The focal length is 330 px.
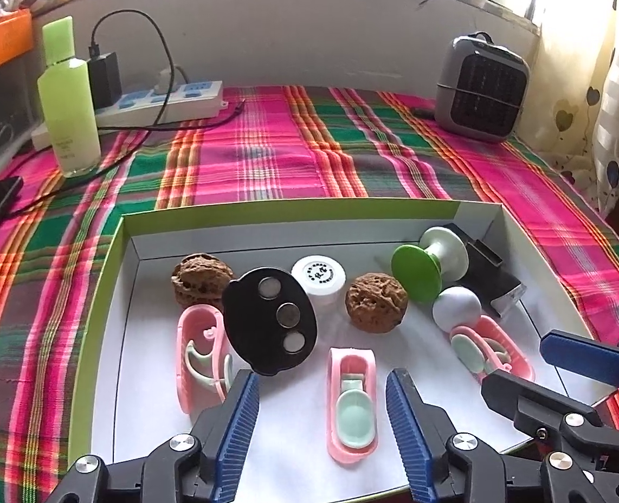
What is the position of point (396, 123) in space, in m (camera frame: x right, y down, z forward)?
(0.104, -0.158, 0.378)

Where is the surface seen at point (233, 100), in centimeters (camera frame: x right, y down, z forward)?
(-9.8, -19.6, 39.3)

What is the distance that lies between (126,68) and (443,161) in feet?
1.645

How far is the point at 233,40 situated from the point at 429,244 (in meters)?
0.474

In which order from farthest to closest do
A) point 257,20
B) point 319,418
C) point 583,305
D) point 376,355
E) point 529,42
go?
point 529,42
point 257,20
point 583,305
point 376,355
point 319,418

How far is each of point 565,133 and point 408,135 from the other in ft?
1.553

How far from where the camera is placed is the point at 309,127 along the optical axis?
34.0 cm

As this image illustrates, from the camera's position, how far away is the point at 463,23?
0.467 metres

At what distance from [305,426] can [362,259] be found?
10.4 centimetres

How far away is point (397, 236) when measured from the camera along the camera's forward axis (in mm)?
204

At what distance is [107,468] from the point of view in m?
0.062

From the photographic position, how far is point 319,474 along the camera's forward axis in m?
0.111

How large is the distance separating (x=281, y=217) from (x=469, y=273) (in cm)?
11.2

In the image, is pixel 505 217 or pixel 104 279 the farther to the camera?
pixel 505 217

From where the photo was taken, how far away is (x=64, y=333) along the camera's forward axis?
14.5 centimetres

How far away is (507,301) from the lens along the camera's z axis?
16.4 cm

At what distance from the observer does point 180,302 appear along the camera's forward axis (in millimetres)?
149

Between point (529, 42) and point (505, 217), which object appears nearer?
point (505, 217)

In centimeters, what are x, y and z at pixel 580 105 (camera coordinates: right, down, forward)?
(54.8, -32.8, 47.1)

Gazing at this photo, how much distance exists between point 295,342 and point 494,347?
0.100 m

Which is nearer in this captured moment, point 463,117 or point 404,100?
point 463,117

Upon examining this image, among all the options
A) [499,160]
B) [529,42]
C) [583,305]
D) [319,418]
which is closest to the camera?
[319,418]

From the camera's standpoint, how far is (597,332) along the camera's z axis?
172 mm
